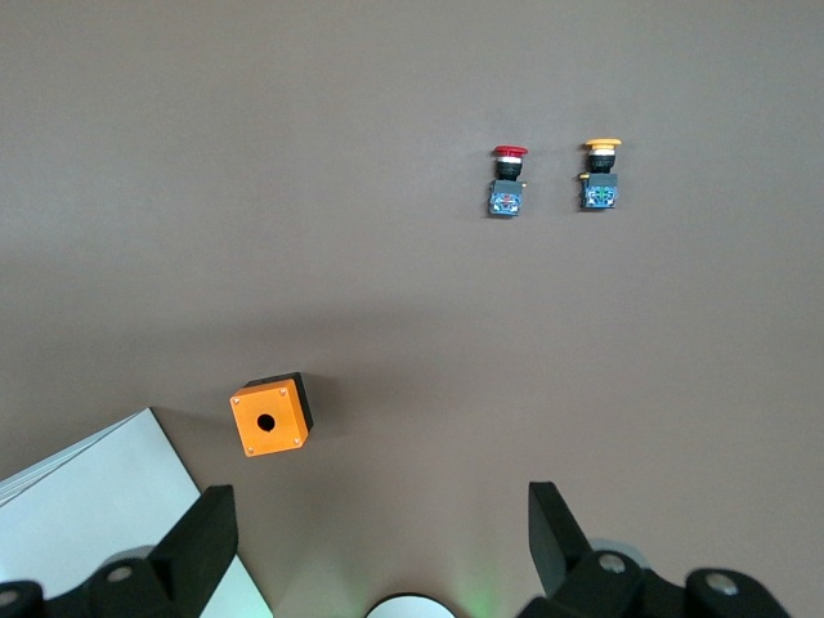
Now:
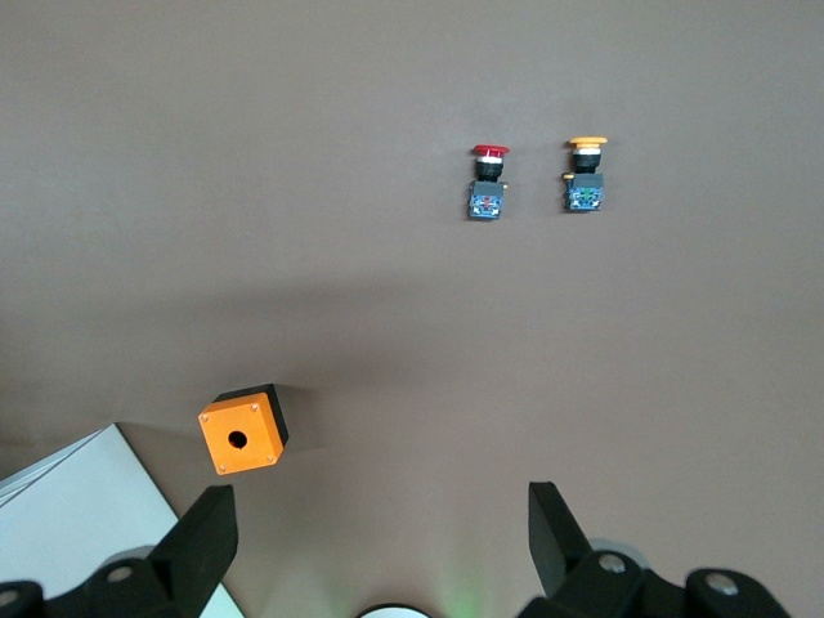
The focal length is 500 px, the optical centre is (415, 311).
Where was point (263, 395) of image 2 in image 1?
[290, 382]
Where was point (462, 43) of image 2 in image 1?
[485, 51]
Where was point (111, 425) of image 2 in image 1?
[145, 409]
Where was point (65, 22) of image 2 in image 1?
[121, 34]
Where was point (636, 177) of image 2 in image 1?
[649, 177]
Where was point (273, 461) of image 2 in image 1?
[299, 444]
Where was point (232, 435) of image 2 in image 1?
[261, 418]
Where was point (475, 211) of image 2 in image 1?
[495, 208]
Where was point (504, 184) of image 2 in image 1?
[522, 183]
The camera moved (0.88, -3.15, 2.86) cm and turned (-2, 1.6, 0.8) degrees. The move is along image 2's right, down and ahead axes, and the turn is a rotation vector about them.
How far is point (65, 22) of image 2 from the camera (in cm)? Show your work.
Same point in image 1: (121, 34)
Lens distortion: small
Without the rotation = (121, 34) rotated by (2, -1.6, -0.8) degrees = (91, 10)
Shift in x = 91 − 65 = 26 px
Pixels from centre = 91 − 415 = -324 px
Depth = (focal length × move right − pixels from centre × move ahead) / shift = (500 × 0.88 − (-324) × 2.86) / 26 = (440 − (-926.64)) / 26 = 1366.64 / 26 = 52.6 cm
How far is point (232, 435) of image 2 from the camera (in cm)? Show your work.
Same point in image 1: (261, 418)
Lens distortion: small
Without the rotation = (261, 418) rotated by (2, -1.6, -0.8) degrees = (248, 403)
Shift in y = 403 − 435 = -32 px
Pixels from centre = 403 − 311 = 92 px
Depth = (focal length × move down − pixels from centre × move ahead) / shift = (500 × (-3.15) − 92 × 2.86) / (-32) = (-1575 − 263.12) / (-32) = -1838.12 / (-32) = 57.4 cm
